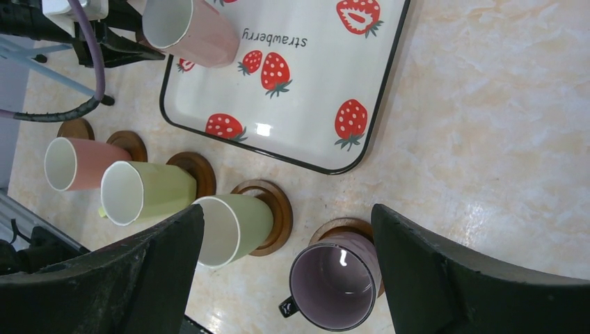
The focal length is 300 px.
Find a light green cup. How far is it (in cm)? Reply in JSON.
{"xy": [148, 191], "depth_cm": 37.5}
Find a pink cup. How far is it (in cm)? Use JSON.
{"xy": [78, 158], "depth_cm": 43.9}
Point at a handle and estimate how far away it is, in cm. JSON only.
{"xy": [287, 307], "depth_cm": 33.3}
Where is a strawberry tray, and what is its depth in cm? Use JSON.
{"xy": [285, 104], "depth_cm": 42.4}
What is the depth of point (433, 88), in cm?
35.1
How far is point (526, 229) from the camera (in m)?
0.314
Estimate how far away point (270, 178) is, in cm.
43.6
